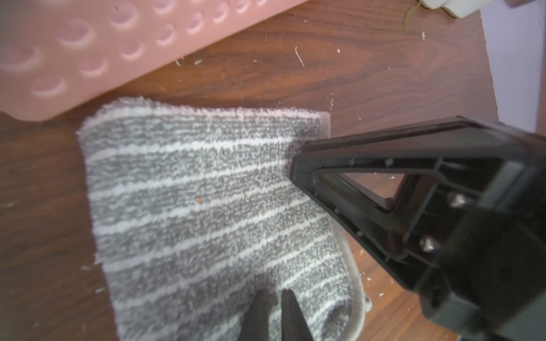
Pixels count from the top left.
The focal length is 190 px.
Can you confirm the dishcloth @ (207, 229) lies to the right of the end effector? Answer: no
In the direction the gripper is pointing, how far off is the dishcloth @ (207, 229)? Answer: about 1cm
